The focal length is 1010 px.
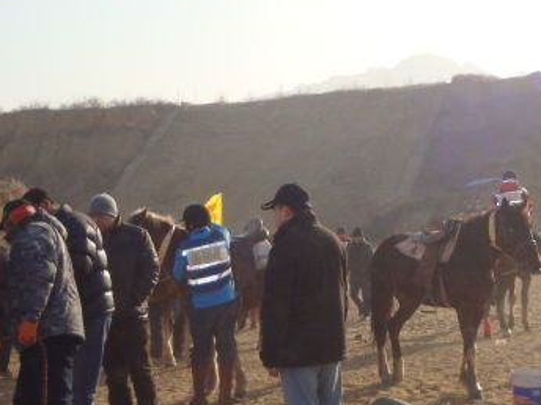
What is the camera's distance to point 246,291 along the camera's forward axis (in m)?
14.0

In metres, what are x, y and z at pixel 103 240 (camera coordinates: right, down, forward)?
(-1.32, 0.31, 8.15)

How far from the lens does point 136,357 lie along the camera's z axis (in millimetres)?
8633

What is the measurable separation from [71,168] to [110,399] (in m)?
45.1

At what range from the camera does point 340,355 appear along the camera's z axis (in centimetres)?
659

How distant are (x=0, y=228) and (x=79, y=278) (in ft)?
4.30

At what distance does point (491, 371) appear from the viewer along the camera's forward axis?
38.1 ft

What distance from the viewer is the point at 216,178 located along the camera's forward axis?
1936 inches

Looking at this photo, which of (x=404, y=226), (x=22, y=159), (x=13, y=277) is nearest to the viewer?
(x=13, y=277)

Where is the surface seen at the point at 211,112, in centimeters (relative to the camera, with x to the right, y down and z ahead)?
(-326, -507, 5710)

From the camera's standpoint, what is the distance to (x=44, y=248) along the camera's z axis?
6.50m

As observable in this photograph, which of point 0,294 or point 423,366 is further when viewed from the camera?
point 423,366

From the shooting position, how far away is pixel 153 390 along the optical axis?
8827 mm

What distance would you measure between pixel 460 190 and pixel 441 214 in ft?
13.8

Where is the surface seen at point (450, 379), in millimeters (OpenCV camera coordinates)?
(2007, 1973, 11133)

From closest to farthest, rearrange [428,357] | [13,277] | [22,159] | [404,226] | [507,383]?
[13,277] → [507,383] → [428,357] → [404,226] → [22,159]

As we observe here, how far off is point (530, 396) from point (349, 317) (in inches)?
431

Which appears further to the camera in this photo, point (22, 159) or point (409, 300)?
point (22, 159)

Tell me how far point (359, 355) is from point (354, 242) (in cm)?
377

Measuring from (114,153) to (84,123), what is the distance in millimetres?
3181

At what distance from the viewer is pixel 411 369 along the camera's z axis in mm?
12052

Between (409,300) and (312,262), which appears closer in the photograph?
(312,262)

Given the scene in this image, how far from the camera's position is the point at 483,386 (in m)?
10.6
